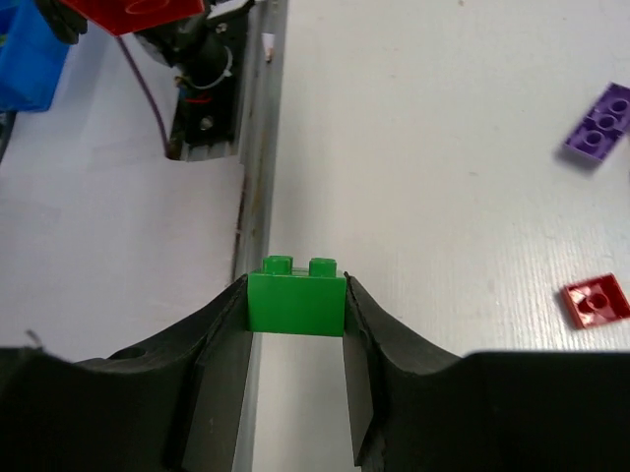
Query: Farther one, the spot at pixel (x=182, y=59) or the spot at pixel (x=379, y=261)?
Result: the spot at pixel (x=182, y=59)
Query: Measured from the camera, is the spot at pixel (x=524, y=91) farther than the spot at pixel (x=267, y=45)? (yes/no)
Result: no
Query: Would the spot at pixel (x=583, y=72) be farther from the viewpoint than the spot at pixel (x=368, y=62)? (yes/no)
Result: no
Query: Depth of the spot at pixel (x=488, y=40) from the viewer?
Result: 38.0 centimetres
